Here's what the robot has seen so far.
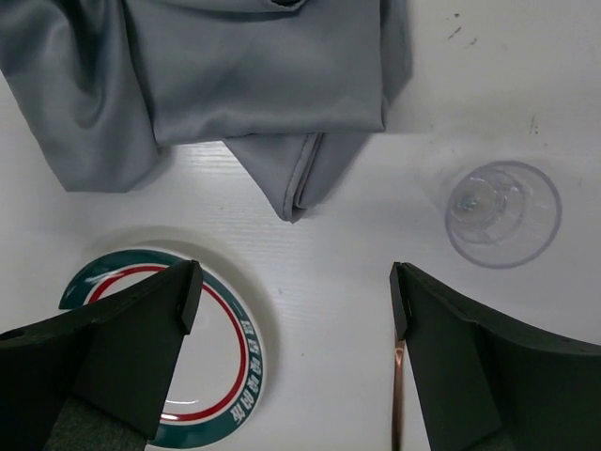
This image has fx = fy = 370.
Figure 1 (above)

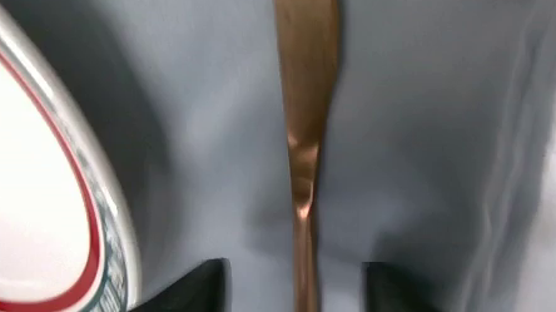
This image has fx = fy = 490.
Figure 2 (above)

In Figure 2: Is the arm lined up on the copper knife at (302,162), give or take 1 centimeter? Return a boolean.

false

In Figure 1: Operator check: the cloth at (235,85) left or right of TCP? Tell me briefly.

Measured against the claw, the cloth at (235,85) lies left.

